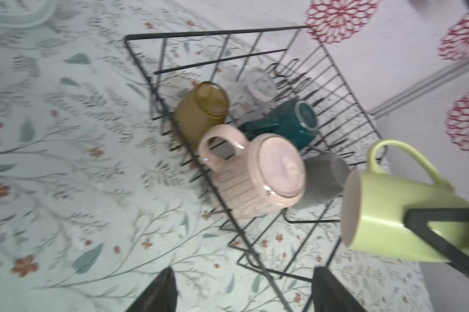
fingertips to the teal mug at <291, 120> along approach axis - 22.4 centimeters.
the teal mug at <291, 120> left-right relation to gripper - Right.
